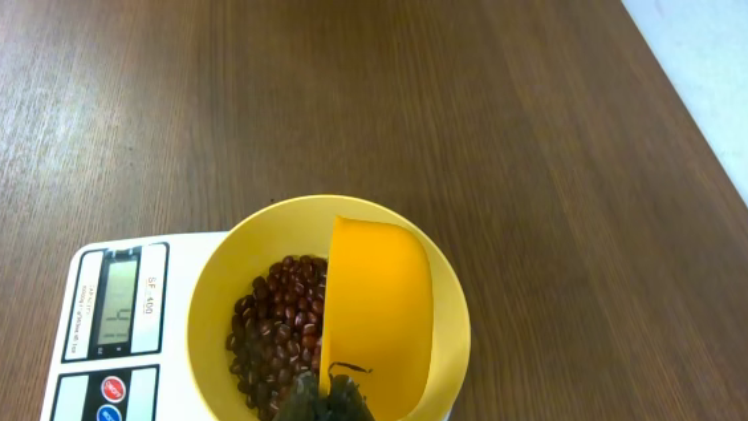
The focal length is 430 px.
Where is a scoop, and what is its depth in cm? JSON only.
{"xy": [378, 312], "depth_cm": 11.7}
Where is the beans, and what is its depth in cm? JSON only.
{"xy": [280, 331], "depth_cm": 21.0}
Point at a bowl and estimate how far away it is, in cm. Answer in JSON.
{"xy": [214, 287], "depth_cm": 19.9}
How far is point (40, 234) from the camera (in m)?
0.28
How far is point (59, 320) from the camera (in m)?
0.26
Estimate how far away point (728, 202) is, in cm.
33.3
